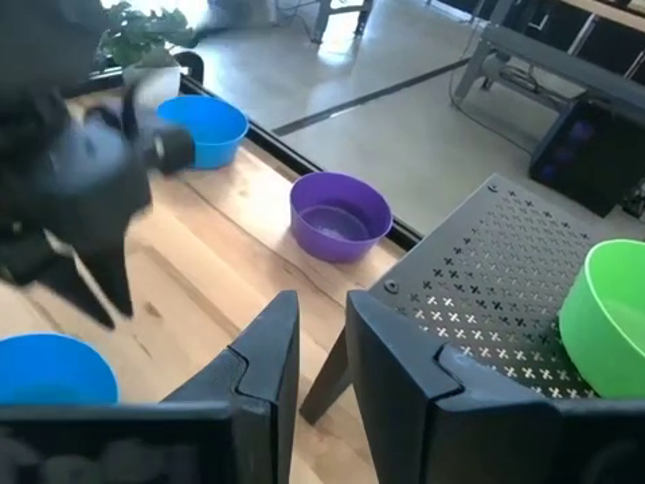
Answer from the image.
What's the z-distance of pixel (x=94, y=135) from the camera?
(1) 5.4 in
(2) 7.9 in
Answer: 2
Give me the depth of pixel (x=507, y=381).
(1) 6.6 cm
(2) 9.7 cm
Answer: 1
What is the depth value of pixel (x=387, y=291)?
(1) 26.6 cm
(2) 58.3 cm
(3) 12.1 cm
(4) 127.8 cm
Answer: 1
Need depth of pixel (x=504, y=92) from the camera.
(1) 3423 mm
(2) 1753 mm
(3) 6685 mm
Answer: 1
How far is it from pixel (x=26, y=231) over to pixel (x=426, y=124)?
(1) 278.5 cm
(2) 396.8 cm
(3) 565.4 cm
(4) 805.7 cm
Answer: 1
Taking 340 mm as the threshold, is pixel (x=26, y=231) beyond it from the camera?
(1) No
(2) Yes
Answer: 1
